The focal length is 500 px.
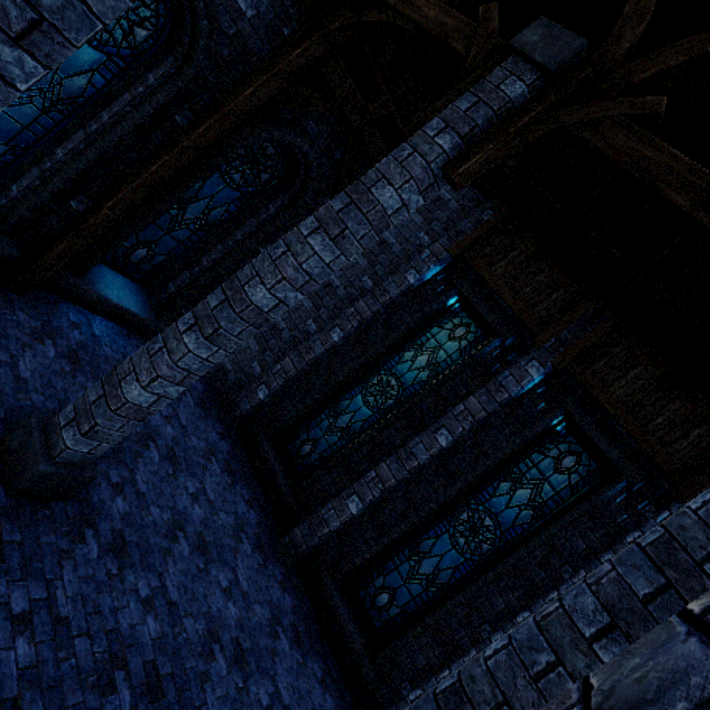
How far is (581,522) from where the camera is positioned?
7.73m

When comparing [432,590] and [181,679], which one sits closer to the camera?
[181,679]

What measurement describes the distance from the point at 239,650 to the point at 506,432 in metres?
5.06

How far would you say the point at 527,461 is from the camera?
8.51 meters

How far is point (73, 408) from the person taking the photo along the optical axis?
5.49 meters

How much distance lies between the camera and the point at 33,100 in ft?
20.7

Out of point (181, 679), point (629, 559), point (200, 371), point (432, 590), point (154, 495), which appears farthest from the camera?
point (432, 590)

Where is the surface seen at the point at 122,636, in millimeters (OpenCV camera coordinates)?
(-2377, 2843, 5522)

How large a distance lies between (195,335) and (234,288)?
62 cm

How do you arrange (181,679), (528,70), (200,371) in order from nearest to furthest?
(528,70) < (200,371) < (181,679)

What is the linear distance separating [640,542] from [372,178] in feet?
12.6

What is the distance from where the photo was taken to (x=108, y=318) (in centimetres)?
914

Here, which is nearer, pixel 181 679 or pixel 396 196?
pixel 396 196

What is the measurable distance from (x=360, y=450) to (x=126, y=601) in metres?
4.59

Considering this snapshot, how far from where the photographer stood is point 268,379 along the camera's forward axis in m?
10.5

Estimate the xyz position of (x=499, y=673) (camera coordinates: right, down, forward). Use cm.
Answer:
(91, 197, 329)

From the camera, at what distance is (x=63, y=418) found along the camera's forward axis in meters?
5.50

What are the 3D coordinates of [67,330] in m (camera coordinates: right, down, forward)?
(-4.46, -0.42, 7.95)

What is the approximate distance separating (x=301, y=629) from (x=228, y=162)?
7.67m

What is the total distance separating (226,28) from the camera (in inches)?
248

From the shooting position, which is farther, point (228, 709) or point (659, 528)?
point (228, 709)

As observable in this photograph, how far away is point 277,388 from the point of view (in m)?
10.4

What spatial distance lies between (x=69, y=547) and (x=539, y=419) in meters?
6.80
